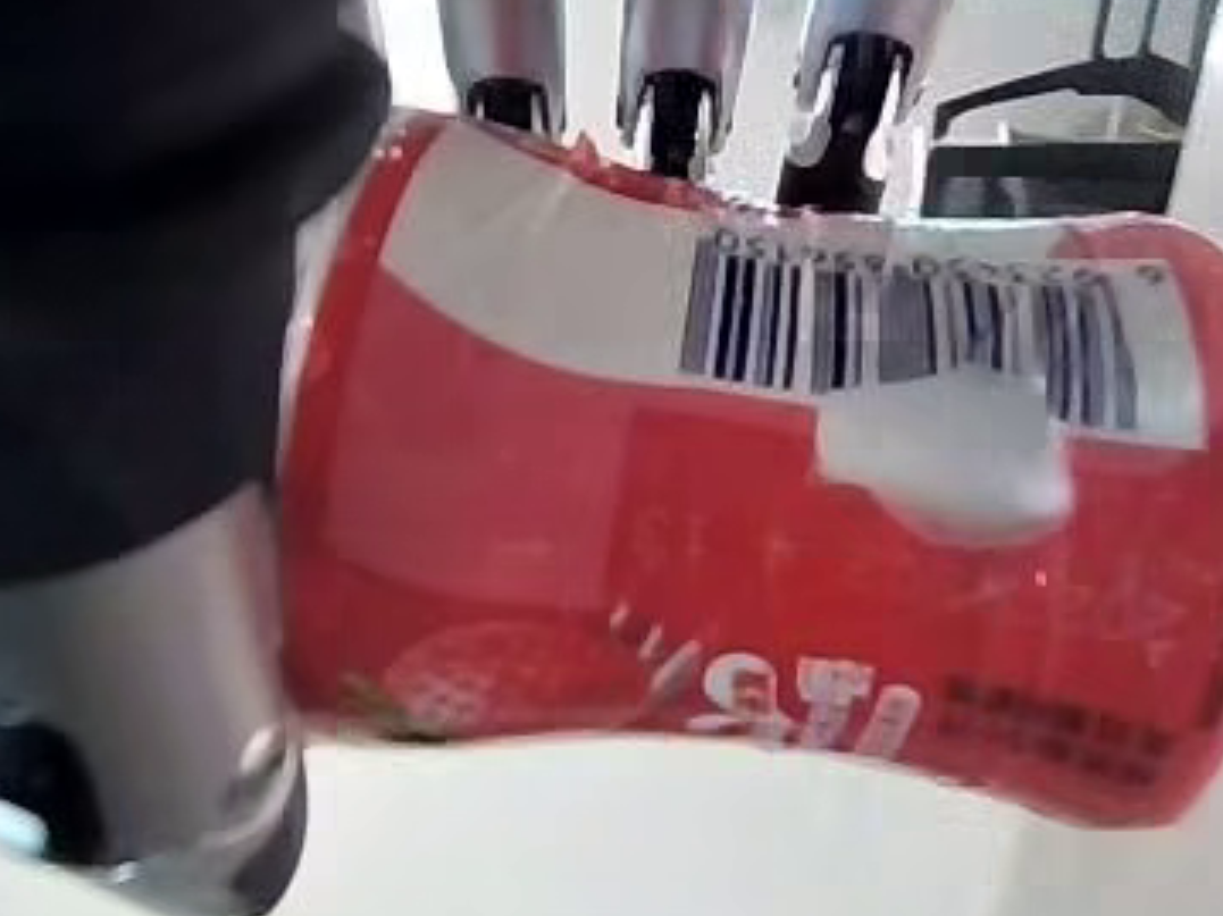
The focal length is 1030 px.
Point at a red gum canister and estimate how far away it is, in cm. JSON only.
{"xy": [666, 458], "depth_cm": 8.9}
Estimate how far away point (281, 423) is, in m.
0.079
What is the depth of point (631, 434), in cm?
8.9
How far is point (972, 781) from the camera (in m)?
0.093
